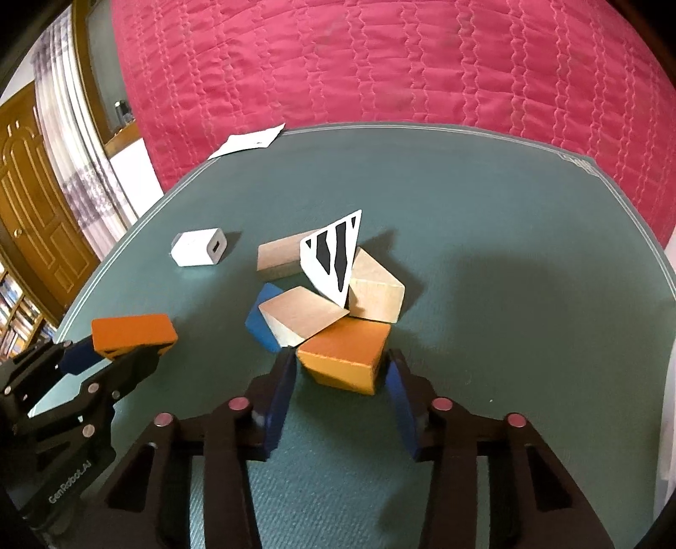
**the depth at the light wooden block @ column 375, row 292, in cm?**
About 13.0 centimetres.

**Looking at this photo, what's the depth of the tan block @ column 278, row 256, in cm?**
About 17.6 centimetres.

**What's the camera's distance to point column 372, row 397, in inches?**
About 4.7 inches.

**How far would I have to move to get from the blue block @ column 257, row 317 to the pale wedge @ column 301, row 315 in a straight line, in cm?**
About 2.4 centimetres.

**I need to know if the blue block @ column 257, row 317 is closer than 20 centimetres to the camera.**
Yep.

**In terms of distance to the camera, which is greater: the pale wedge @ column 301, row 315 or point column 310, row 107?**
Point column 310, row 107.

